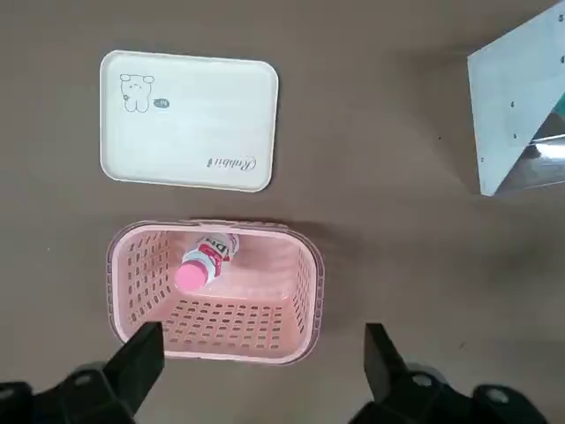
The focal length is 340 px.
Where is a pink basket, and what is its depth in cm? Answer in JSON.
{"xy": [258, 314], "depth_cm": 61.7}
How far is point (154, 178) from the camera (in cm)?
62.0
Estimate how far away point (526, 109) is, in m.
0.46
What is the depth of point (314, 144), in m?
0.60
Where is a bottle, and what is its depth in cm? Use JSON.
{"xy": [200, 267], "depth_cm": 44.0}
